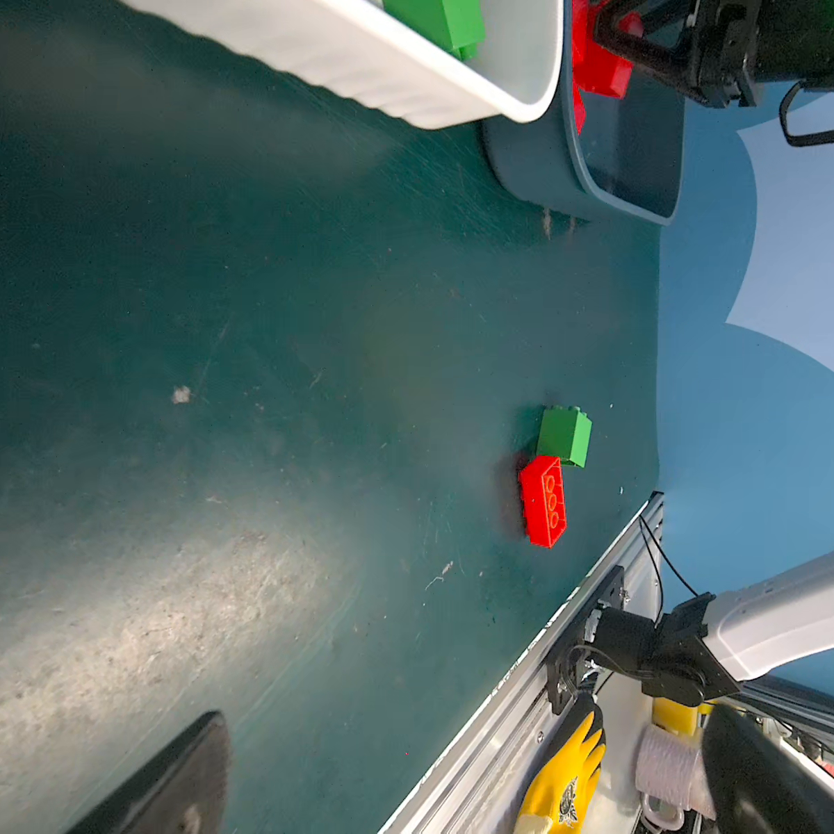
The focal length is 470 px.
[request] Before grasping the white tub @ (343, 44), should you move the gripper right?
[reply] No
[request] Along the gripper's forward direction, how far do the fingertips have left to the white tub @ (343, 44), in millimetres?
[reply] 128
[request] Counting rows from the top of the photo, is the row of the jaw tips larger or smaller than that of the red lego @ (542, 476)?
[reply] Larger
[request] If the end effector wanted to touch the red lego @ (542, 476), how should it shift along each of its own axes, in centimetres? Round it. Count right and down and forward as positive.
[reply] 6, 9, 25
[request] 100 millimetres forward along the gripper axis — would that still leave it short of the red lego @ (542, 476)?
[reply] Yes
